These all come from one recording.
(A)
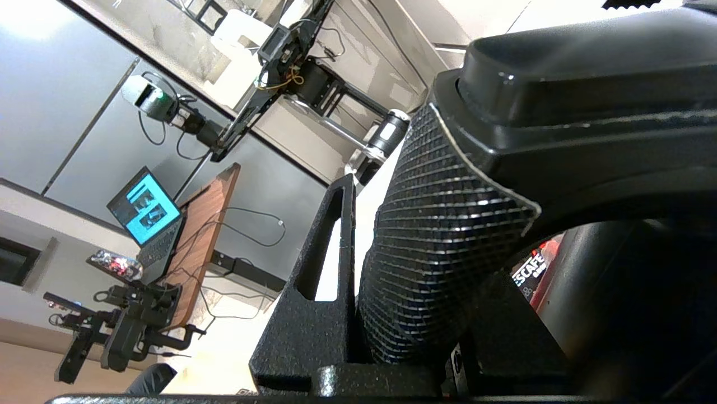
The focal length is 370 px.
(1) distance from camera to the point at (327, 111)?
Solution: About 4.1 ft
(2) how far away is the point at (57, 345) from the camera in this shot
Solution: About 7.3 ft
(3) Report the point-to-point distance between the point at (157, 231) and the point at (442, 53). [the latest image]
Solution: About 3.9 ft
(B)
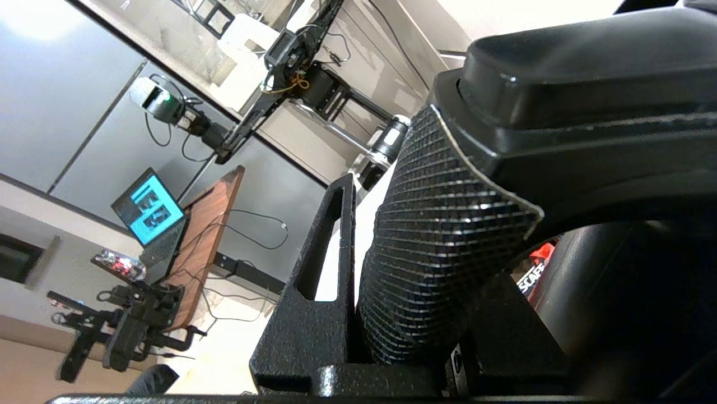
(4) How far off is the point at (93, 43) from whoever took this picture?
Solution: About 3.7 ft
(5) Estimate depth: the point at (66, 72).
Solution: About 3.7 ft
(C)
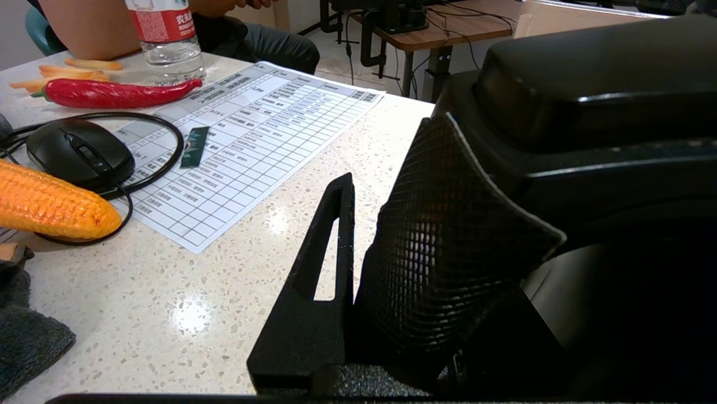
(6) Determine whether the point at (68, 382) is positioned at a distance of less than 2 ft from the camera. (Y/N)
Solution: Y
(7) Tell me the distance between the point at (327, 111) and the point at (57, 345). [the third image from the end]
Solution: About 7.6 ft
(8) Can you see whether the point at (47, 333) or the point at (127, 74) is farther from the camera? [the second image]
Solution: The point at (47, 333)
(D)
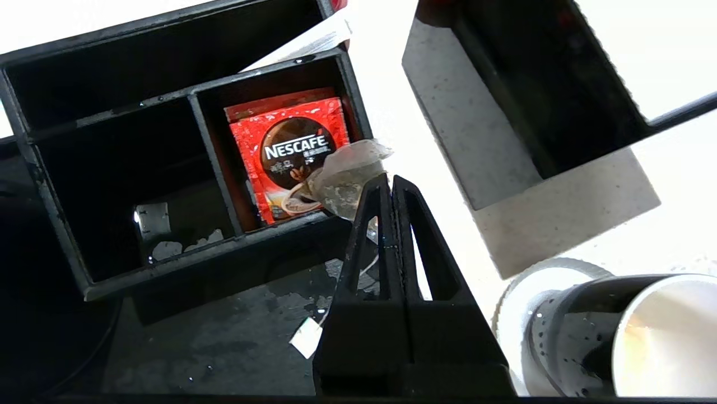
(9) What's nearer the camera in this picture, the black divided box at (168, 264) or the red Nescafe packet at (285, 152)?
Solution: The black divided box
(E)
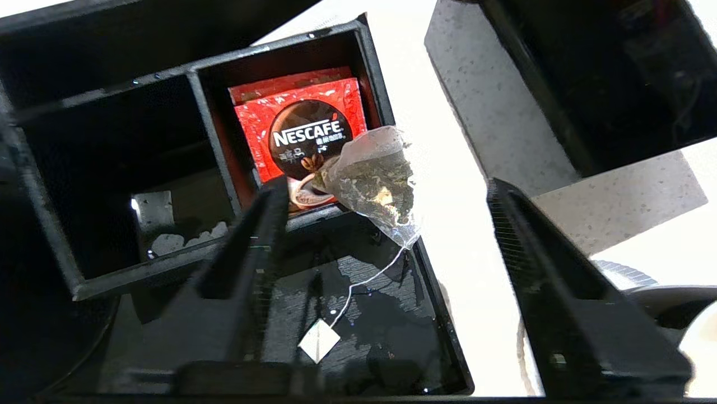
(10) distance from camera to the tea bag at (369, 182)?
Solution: About 0.5 ft
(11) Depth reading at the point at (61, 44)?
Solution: About 0.5 ft
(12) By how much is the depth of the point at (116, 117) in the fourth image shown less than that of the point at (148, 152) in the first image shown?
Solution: 3.8 ft
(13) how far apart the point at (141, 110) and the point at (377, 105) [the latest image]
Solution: About 0.4 ft
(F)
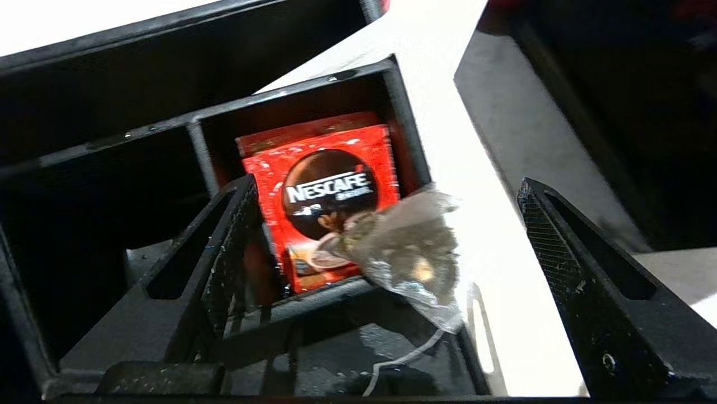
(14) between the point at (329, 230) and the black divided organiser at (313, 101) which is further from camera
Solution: The point at (329, 230)
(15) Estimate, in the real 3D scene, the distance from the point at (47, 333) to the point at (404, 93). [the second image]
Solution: About 8.4 ft
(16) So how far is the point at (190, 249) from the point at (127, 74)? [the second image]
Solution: About 2.1 ft
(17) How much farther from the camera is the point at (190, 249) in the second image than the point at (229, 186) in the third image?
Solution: 2.6 ft
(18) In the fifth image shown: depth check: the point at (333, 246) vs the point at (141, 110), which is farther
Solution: The point at (333, 246)
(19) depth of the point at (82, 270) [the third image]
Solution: About 0.8 ft
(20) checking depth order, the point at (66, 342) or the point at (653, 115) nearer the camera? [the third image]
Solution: The point at (653, 115)
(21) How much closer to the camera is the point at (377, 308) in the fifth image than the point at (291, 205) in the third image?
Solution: 0.3 ft
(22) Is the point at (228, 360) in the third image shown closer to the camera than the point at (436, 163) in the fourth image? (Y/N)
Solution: Y
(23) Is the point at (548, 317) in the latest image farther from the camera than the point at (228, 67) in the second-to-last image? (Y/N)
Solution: Y
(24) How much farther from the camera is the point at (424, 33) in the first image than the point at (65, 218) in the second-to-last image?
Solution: 3.6 ft
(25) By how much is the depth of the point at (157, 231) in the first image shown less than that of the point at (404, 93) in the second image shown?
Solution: 1.4 ft
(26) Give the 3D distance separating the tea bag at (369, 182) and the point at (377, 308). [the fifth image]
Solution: About 0.4 ft
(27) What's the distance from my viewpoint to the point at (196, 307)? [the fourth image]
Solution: About 0.8 ft
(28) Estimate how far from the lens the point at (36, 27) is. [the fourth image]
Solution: About 0.9 ft
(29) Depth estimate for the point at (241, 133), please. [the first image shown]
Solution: About 4.2 ft
